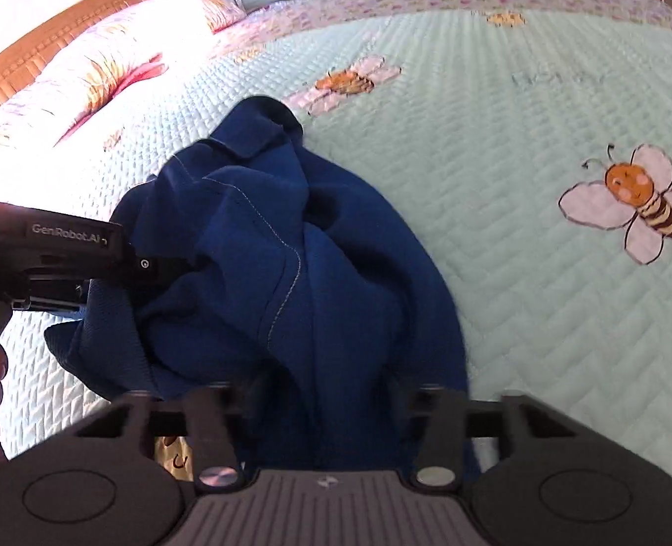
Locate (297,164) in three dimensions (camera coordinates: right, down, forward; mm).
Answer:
(-27, -79, 260)

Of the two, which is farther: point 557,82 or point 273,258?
point 557,82

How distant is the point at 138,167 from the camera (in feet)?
1.653

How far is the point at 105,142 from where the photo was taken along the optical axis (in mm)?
694

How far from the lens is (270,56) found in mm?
659

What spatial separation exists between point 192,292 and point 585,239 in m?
0.224

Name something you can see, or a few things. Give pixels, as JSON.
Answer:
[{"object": "wooden headboard", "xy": [32, 54]}]

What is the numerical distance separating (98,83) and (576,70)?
1.200 metres

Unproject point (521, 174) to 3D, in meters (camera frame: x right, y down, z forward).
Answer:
(0.138, -0.074, 0.244)

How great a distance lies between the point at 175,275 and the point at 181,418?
9.6 centimetres

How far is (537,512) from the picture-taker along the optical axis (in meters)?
0.042

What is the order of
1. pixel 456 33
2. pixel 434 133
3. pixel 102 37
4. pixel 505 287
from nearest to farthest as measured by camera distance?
pixel 505 287, pixel 434 133, pixel 456 33, pixel 102 37

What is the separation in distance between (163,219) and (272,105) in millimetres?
210

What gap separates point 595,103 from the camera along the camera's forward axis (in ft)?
0.908

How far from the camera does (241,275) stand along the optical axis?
5.53 inches

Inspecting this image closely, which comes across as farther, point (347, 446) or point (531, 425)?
point (347, 446)

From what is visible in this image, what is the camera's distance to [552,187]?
8.92 inches

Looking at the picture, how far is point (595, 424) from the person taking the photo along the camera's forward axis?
0.425 ft
